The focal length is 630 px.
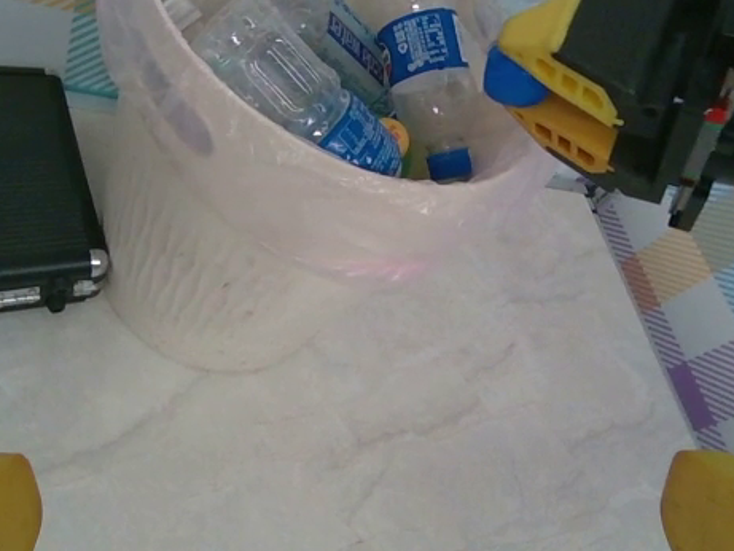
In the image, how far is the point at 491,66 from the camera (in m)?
0.288

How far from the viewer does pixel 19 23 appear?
0.546 meters

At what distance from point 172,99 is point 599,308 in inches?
26.52

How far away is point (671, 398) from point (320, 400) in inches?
19.12

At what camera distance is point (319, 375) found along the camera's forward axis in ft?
1.893

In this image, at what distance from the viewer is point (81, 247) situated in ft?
1.506

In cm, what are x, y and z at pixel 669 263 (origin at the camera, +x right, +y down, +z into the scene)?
(43.5, -1.8, 91.1)

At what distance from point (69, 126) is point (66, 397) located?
221 millimetres

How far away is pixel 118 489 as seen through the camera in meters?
0.451

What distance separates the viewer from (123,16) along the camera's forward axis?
298mm

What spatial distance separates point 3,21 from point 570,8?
518mm

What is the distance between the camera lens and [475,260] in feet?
2.478

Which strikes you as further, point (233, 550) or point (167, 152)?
point (233, 550)

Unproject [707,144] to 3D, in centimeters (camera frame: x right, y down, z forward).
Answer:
(12.5, -4.8, 23.1)

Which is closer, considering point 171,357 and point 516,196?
point 516,196

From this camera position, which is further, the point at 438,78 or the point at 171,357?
the point at 171,357

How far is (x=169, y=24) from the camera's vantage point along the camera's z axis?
284 millimetres

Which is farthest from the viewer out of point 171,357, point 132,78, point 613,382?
point 613,382

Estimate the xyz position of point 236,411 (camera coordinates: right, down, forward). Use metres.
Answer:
(-0.109, 0.113, 0.522)

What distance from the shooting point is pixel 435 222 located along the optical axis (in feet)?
1.049

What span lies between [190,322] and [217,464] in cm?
12.1

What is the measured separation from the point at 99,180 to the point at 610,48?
18.76 inches

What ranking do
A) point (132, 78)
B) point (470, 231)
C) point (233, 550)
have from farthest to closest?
1. point (233, 550)
2. point (470, 231)
3. point (132, 78)
